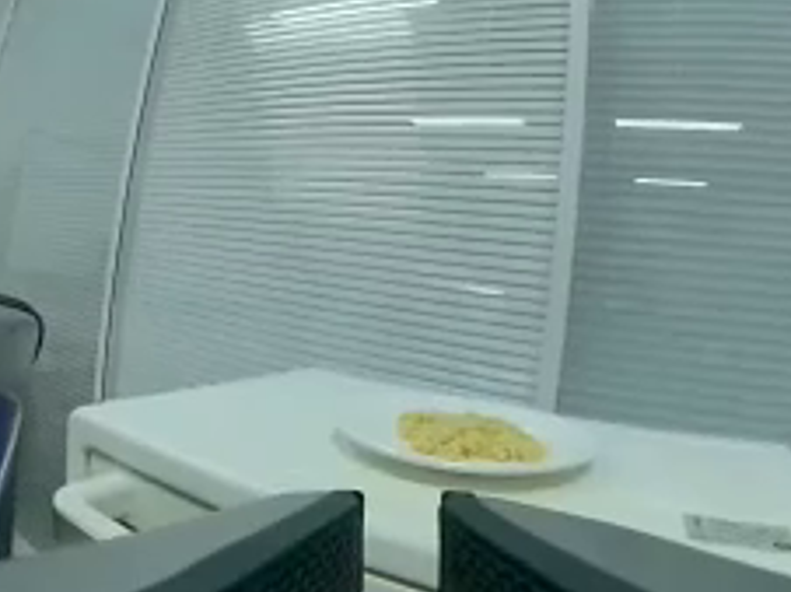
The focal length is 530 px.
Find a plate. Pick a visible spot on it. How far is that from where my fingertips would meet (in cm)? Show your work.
Where the fingertips would meet: pixel (361, 494), depth ≈ 10.7 cm
Plate: pixel (568, 436), depth ≈ 29.6 cm
Ahead = object depth - fingertip depth = 29.6 - 10.7 = 18.9 cm
Right of the fingertips ≈ 11.1 cm
Down from the fingertips ≈ 6.0 cm
Distance = √(ahead² + right² + down²) = √(18.9² + 11.1² + 6.0²) = 22.7 cm
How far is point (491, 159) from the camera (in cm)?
85.8
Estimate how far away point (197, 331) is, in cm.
110.2
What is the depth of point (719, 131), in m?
0.709
